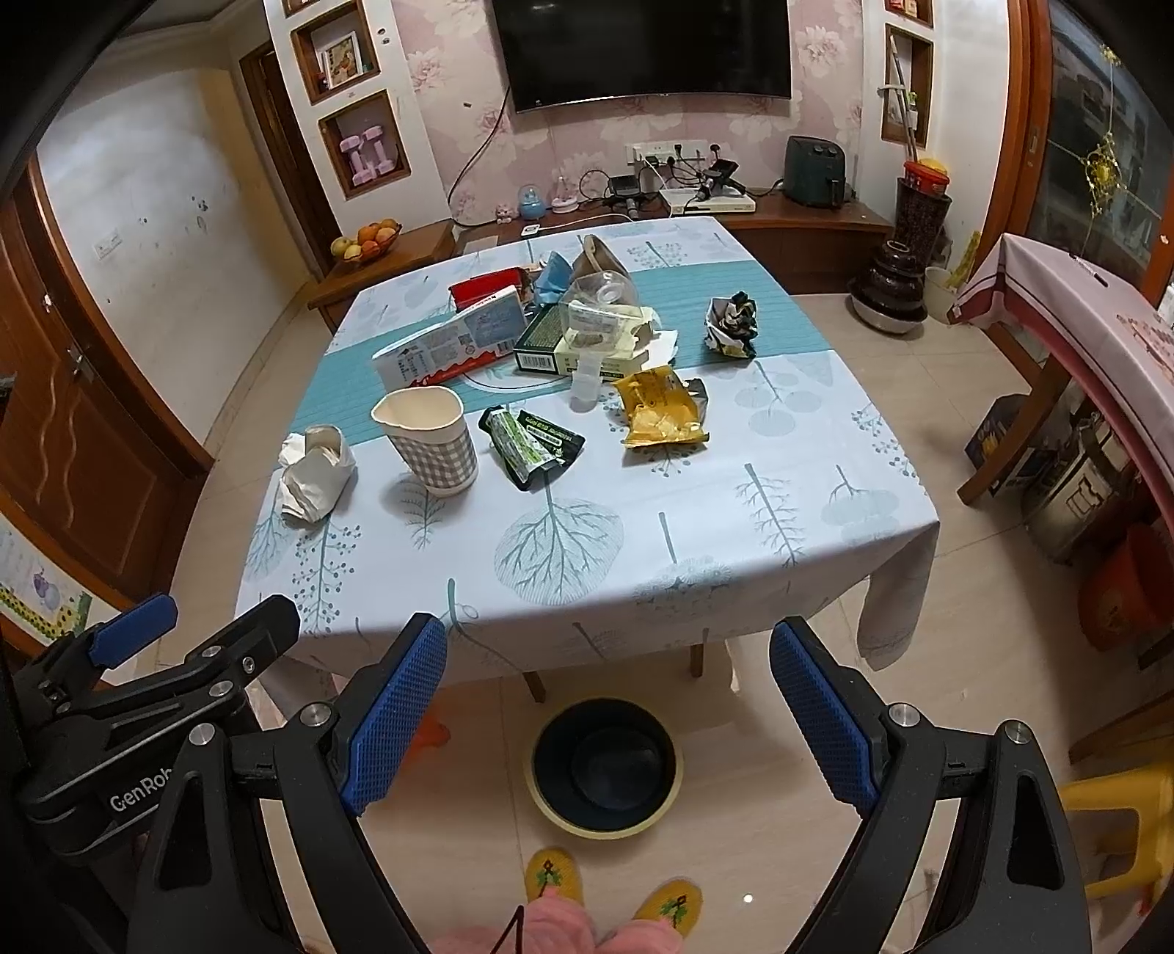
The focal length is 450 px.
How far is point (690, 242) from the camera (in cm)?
63.3
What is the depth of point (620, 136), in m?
1.512
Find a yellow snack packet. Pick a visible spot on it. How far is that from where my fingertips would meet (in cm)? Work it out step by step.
Where the fingertips would meet: at (607, 621), depth ≈ 12.9 cm
Yellow snack packet: at (658, 405), depth ≈ 39.9 cm
Ahead = object depth − fingertip depth = 39.9 − 12.9 = 27.0 cm
Right of the fingertips ≈ 4.8 cm
Down from the fingertips ≈ -11.8 cm
Total distance = √(ahead² + right² + down²) = √(27.0² + 4.8² + (-11.8)²) = 29.9 cm
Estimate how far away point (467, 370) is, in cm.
49.1
